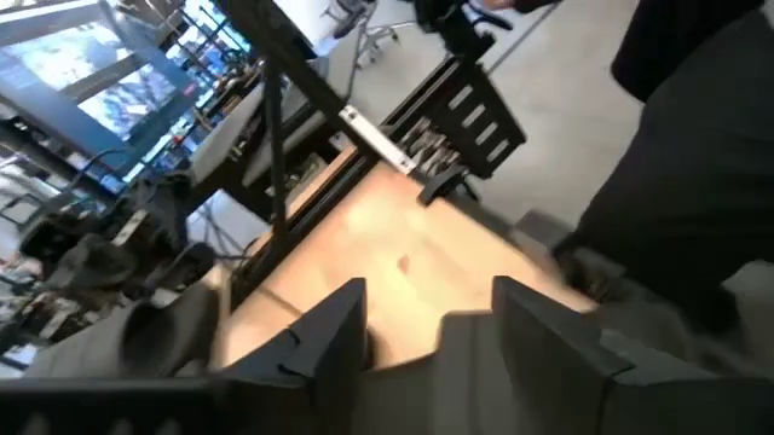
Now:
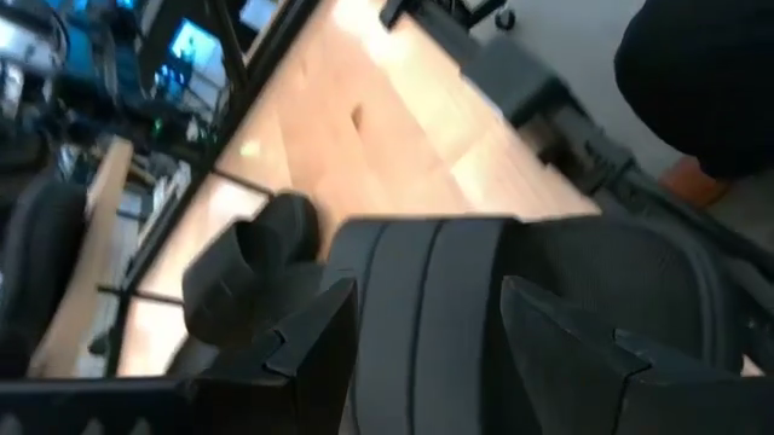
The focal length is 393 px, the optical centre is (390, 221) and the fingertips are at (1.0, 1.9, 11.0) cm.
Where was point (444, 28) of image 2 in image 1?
[477, 209]
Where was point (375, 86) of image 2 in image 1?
[418, 244]
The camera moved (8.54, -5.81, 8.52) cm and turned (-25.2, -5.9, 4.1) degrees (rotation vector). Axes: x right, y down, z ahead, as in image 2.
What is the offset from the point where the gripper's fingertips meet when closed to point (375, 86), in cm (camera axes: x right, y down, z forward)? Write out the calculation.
Same point in image 1: (418, 244)
Lens distortion: small
With the camera's turn undone = (418, 244) rotated by (25.2, 5.9, -4.1) degrees = (459, 59)
Parallax in x = 459 - 375 = 84 px
Pixels from centre = 459 - 390 = 69 px
Depth = (focal length * move right - pixels from centre * move ahead) / parallax = (393 * 8.54 - 69 * 8.52) / 84 = (3356.22 - 587.88) / 84 = 2768.34 / 84 = 33.0 cm
Right of the camera = (x - centre x) * depth / focal length = (375 - 390) * 33.0 / 393 = -1.3 cm
Down from the camera = (y - centre y) * depth / focal length = (86 - 221) * 33.0 / 393 = -11.3 cm
Offset = (right, down, depth) - fingertips = (-1.3, -11.3, 33.0) - (1.0, 1.9, 11.0) = (-2.3, -13.2, 22.0) cm
Between the fingers? no
